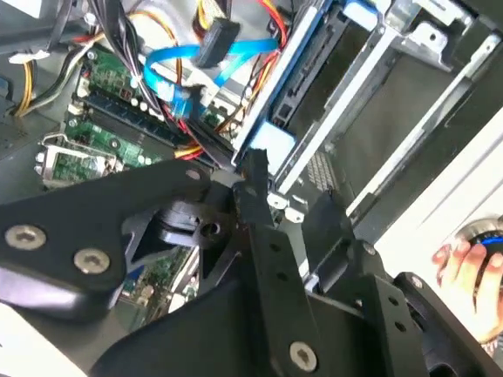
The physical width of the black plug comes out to 13 millimetres.
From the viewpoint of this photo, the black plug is 152 millimetres away.
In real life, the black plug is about 25 millimetres long.
